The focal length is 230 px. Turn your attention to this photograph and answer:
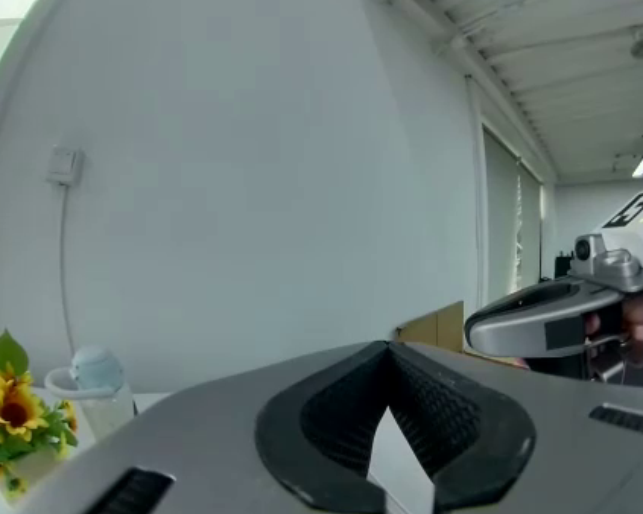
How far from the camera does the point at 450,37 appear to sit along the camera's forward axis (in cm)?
89.3

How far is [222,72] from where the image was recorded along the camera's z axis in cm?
55.1

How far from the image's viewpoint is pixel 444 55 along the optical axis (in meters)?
1.040

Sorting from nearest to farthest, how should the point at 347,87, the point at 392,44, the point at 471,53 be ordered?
the point at 347,87 → the point at 392,44 → the point at 471,53

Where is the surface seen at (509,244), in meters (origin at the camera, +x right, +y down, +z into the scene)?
(2.096, -0.109, 2.012)

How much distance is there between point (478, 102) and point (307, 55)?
139.8 centimetres

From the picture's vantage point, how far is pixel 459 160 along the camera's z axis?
113.6 centimetres

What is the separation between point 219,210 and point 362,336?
0.642 metres

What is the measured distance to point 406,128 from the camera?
898mm

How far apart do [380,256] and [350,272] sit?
155 millimetres

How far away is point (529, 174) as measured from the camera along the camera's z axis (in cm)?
246.1

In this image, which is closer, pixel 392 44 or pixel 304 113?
pixel 304 113

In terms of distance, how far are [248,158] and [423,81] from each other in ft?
3.418

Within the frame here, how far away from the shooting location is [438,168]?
40.30 inches

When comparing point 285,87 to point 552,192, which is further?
point 552,192

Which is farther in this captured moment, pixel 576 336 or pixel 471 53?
pixel 471 53

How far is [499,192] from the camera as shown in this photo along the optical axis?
1806 mm

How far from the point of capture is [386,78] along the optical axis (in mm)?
823

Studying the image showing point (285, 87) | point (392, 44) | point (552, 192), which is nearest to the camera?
point (285, 87)

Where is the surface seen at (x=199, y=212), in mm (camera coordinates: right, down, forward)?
(-318, -109, 581)

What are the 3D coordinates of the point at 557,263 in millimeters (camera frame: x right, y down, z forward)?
(4400, 252, 2914)

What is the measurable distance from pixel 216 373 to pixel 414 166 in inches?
42.24

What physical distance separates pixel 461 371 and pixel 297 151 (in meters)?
0.731
